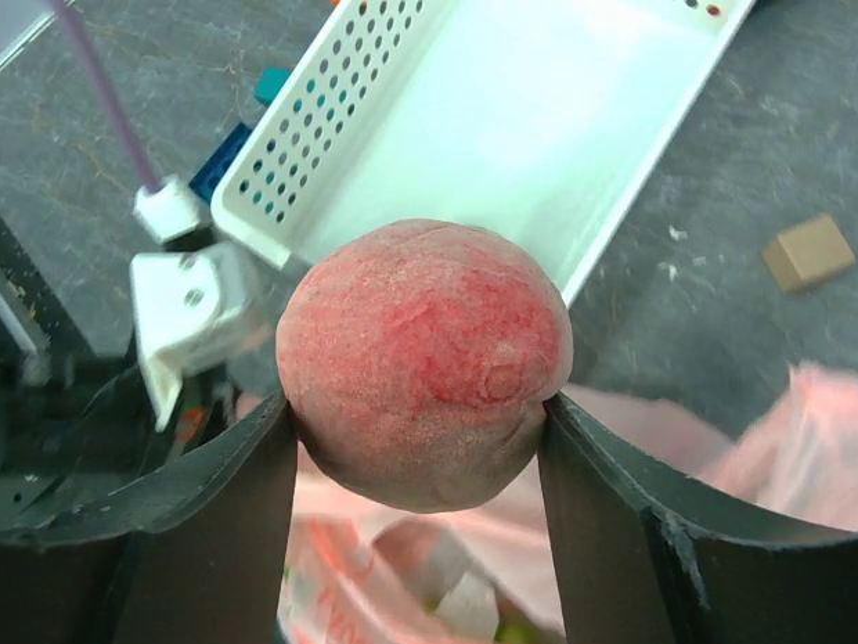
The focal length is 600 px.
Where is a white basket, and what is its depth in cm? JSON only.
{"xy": [483, 114], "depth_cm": 41.1}
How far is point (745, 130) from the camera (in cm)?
37.7
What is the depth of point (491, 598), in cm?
30.8
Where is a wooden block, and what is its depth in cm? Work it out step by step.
Position in the image: (810, 256)
Opposite edges: (794, 227), (821, 282)
Size in pixels = √((821 − 794)² + (282 − 227)²) = 61 px
Real size ≈ 3.4 cm
Depth = focal length × real size ÷ size in pixels = 600 × 3.4 ÷ 61 = 33.4 cm
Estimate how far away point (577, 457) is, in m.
0.107
